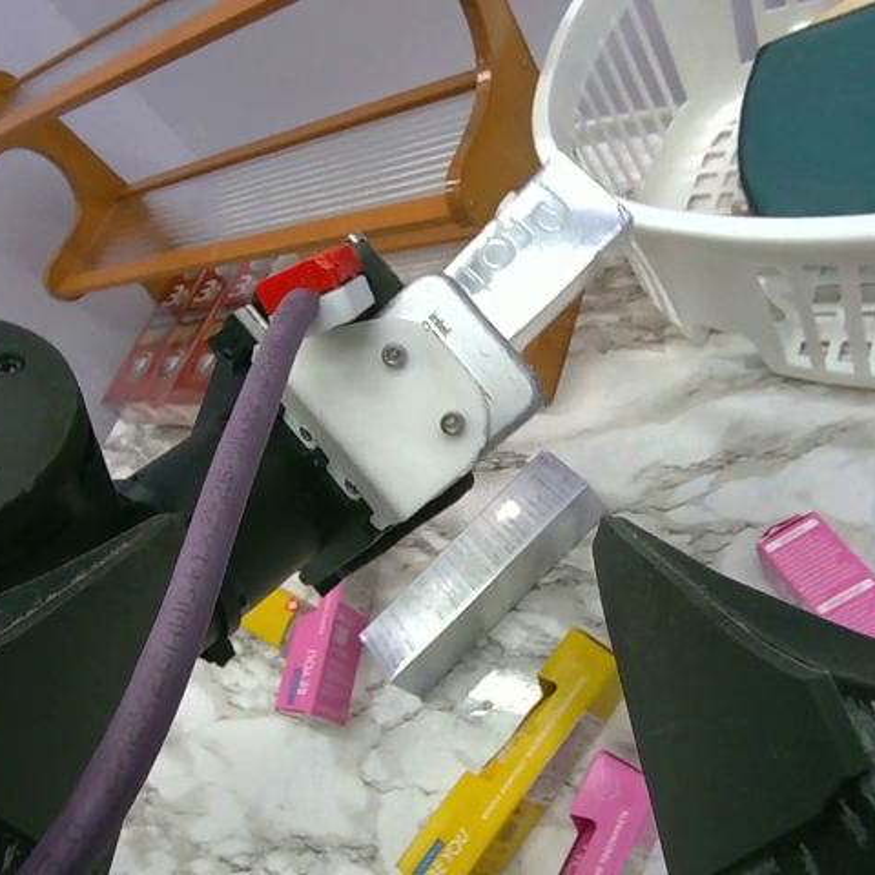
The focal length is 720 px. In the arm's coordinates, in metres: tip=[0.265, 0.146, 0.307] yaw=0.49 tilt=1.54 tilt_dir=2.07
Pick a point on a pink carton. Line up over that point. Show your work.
Pink carton: pixel (806, 560)
Where the gripper would land: (387, 536)
Gap right in the picture ≈ 0.080 m
Gap up in the picture ≈ 0.088 m, ignoring height (the point only appears below the landing spot because of the viewpoint)
Picture right, in the arm's axes = (cos(yaw), sin(yaw)) = (cos(0.49), sin(0.49)) = (0.882, 0.471)
Picture up, in the arm's axes = (-sin(yaw), cos(yaw)) = (-0.471, 0.882)
Move = gap right * picture right + gap up * picture up = 0.080 * (0.882, 0.471) + 0.088 * (-0.471, 0.882) = (0.029, 0.115) m
Target = tip + move = (0.265, 0.146) + (0.029, 0.115) = (0.294, 0.261) m
Length of the move = sqrt(0.029^2 + 0.115^2) = 0.119 m
Lined up already (within 0.02 m)? 0.119 >= 0.02, so no
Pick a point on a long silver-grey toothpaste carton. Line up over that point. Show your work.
Long silver-grey toothpaste carton: pixel (540, 518)
Where the gripper would land: (387, 536)
Gap right in the picture ≈ -0.049 m, ignoring height (the point only appears right of the landing spot because of the viewpoint)
Gap up in the picture ≈ 0.152 m
Picture right, in the arm's axes = (cos(yaw), sin(yaw)) = (cos(0.49), sin(0.49)) = (0.882, 0.471)
Picture up, in the arm's axes = (-sin(yaw), cos(yaw)) = (-0.471, 0.882)
Move = gap right * picture right + gap up * picture up = -0.049 * (0.882, 0.471) + 0.152 * (-0.471, 0.882) = (-0.115, 0.111) m
Target = tip + move = (0.265, 0.146) + (-0.115, 0.111) = (0.150, 0.257) m
Length of the move = sqrt((-0.115)^2 + 0.111^2) = 0.160 m
Lined up already (within 0.02 m)? 0.160 >= 0.02, so no
